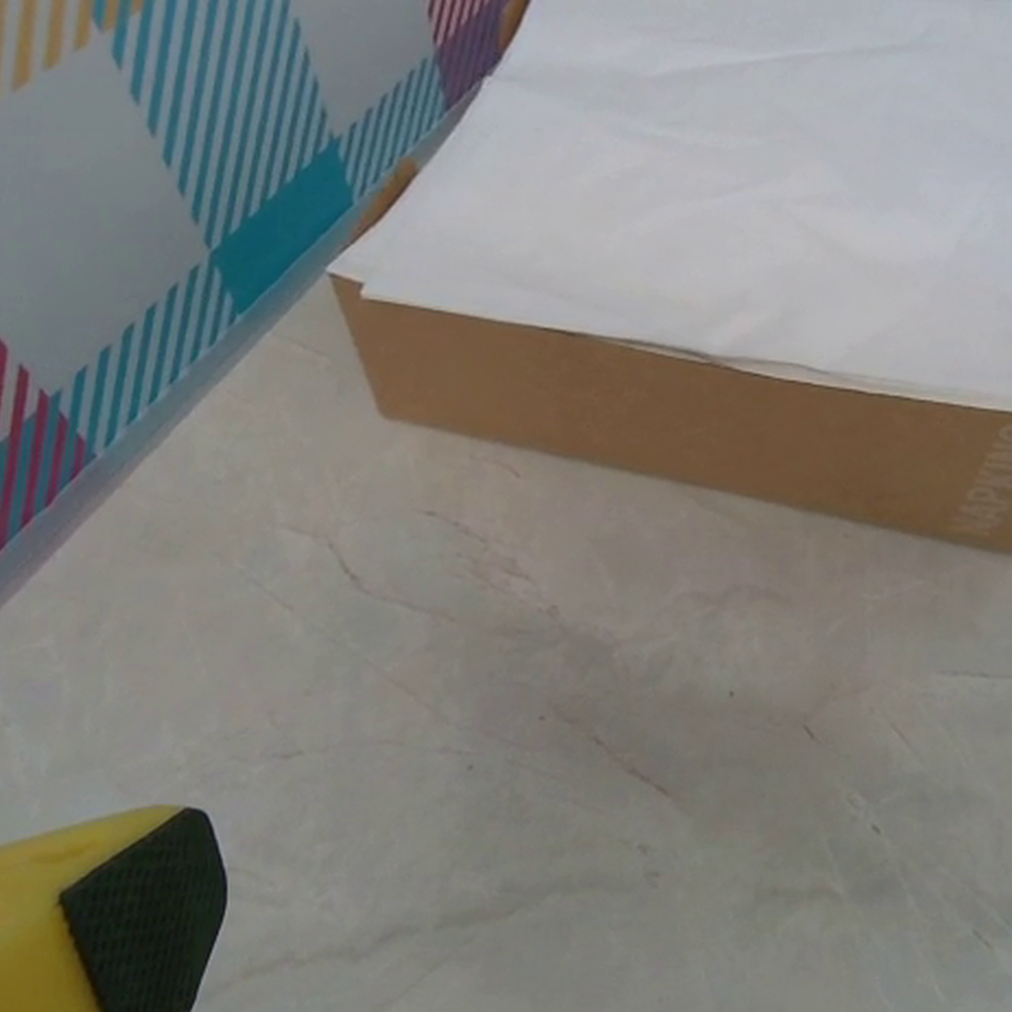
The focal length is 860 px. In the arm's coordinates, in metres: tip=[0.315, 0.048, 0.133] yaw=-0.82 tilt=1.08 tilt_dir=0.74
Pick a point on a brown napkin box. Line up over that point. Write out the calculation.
Brown napkin box: pixel (713, 418)
Going straight down, the gripper lands at: (629, 1001)
Error right in the image ≈ 0.023 m
Error up in the image ≈ 0.136 m
Image right, in the arm's axes = (cos(yaw), sin(yaw)) = (cos(-0.82), sin(-0.82)) = (0.682, -0.731)
Image up, in the arm's axes = (-sin(yaw), cos(yaw)) = (0.731, 0.682)
Move = error right × image right + error up × image up = 0.023 × (0.682, -0.731) + 0.136 × (0.731, 0.682) = (0.115, 0.076) m
Target = tip + move = (0.315, 0.048) + (0.115, 0.076) = (0.430, 0.124) m
Distance to move = √(0.115² + 0.076²) = 0.138 m
Lined up before the move (within 0.02 m)? 0.138 ≥ 0.02, so no
